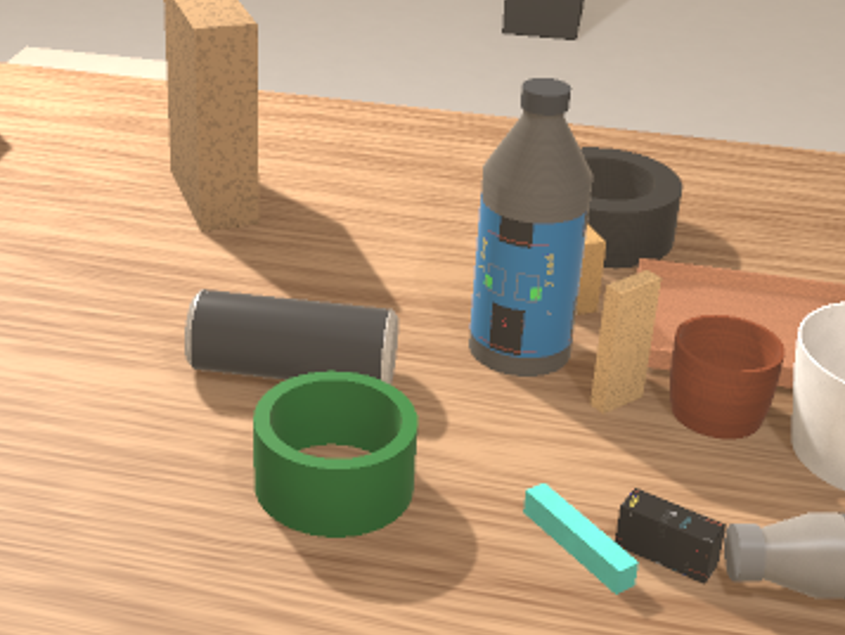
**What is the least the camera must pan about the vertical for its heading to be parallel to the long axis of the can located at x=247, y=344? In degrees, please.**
86 degrees

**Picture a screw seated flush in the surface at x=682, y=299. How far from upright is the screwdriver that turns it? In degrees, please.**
0 degrees

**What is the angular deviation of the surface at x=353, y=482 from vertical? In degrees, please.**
0 degrees

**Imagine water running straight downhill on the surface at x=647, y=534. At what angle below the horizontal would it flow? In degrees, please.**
90 degrees

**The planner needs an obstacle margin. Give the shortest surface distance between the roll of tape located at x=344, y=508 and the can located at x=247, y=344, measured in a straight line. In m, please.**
0.035 m

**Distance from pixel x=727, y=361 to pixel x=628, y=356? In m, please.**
0.077 m

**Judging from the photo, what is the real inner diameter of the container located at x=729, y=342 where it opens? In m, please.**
0.060 m

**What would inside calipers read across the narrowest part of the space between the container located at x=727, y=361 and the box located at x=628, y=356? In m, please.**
0.014 m

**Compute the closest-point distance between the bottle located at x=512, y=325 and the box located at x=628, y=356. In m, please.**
0.041 m

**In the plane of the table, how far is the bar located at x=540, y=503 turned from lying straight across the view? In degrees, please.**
55 degrees

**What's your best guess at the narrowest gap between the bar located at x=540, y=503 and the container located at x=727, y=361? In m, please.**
0.125 m

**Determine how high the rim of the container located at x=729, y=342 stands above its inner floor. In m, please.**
0.050 m

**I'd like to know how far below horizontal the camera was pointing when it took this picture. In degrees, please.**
32 degrees

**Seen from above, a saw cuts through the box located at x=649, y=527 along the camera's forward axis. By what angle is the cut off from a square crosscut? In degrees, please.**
32 degrees

